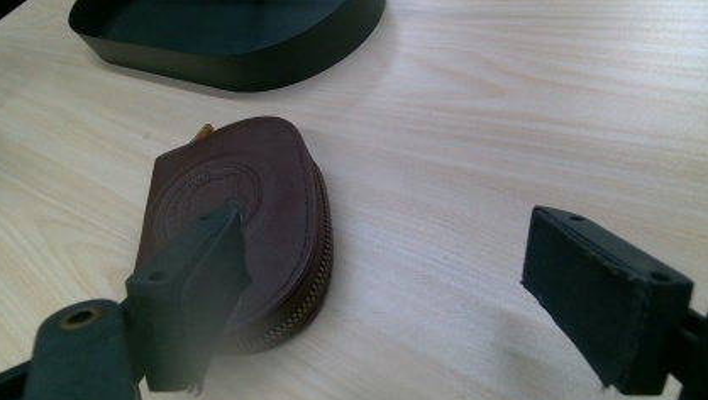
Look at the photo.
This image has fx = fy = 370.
Tell me how much more distant the pouch located at (x=249, y=187) is than point (x=510, y=375). I need it in centimetres. A rough figure will do. Format: JSON Answer: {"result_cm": 4}
Tell me which of point (x=177, y=155) and point (x=630, y=119) sits nearer to the lens. Format: JSON Answer: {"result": "point (x=630, y=119)"}
Depth reading at point (x=641, y=51) (centimetres)? A rough figure will do. Format: JSON Answer: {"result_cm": 18}
